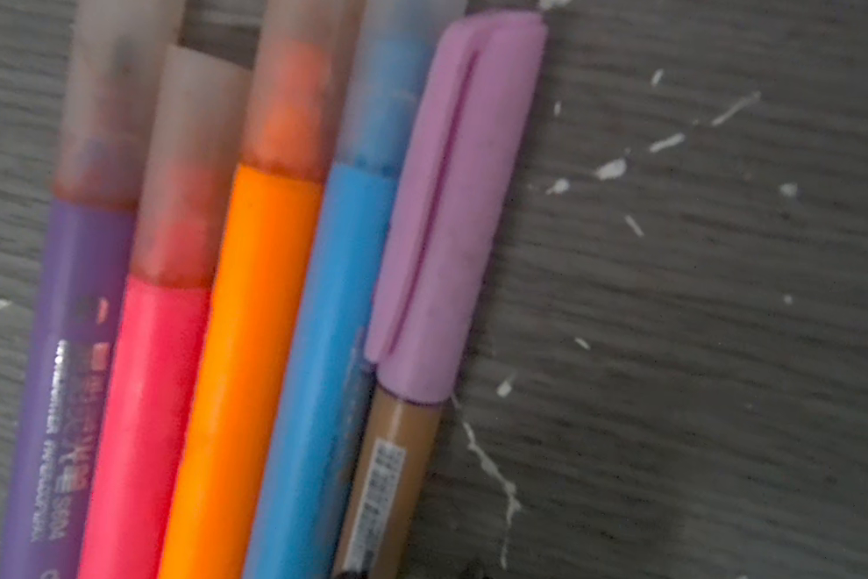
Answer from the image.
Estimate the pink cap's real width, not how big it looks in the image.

For the pink cap, the width is 0.016 m.

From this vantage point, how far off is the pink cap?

The distance between the camera and the pink cap comes out to 0.086 m.

